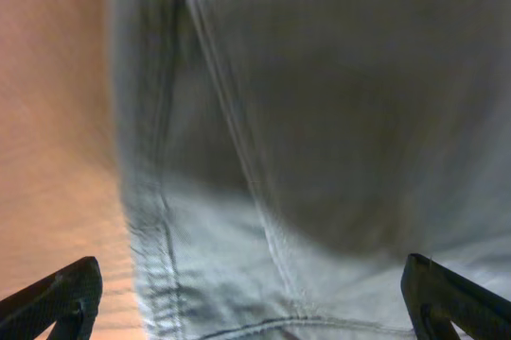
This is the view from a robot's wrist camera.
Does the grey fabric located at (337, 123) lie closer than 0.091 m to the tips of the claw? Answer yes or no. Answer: Yes.
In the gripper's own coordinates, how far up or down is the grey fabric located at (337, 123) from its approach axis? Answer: Up by 0.041 m.
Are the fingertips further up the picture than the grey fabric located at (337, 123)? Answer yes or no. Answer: No.
